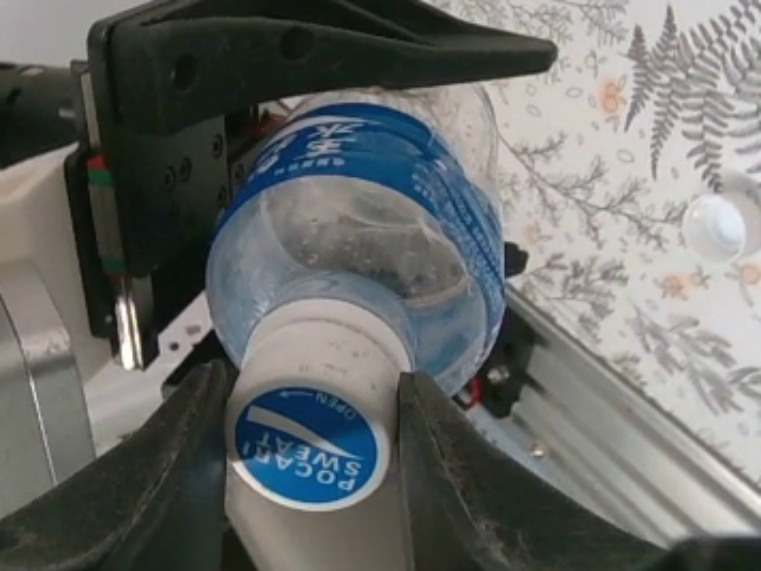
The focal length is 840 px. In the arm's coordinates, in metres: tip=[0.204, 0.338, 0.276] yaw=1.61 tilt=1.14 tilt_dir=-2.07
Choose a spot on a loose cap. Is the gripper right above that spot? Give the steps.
Loose cap: at (727, 219)
Where the gripper would land: (452, 345)
Gap right in the picture ≈ -0.109 m (measured in the arm's xy plane; from this camera angle, the point appears right of the landing spot)
Gap up in the picture ≈ -0.042 m (measured in the arm's xy plane; from this camera angle, the point appears above the landing spot)
Picture right, in the arm's axes = (cos(yaw), sin(yaw)) = (cos(1.61), sin(1.61)) = (-0.039, 0.999)
Picture up, in the arm's axes = (-sin(yaw), cos(yaw)) = (-0.999, -0.039)
Move = gap right × picture right + gap up × picture up = -0.109 × (-0.039, 0.999) + (-0.042) × (-0.999, -0.039) = (0.046, -0.107) m
Target = tip + move = (0.204, 0.338) + (0.046, -0.107) = (0.250, 0.231) m
Length of the move = √(0.046² + (-0.107)²) = 0.116 m
Lined up (within 0.02 m)? 0.116 ≥ 0.02, so no
